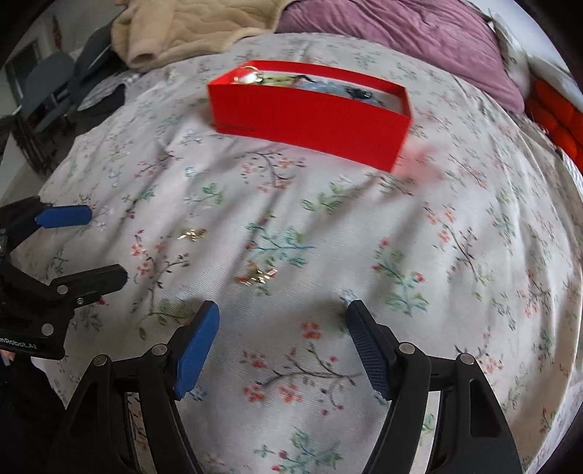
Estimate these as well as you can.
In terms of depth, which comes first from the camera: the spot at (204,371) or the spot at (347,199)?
spot at (204,371)
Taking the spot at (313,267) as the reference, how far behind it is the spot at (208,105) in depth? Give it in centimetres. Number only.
9.1
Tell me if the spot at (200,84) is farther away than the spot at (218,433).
Yes
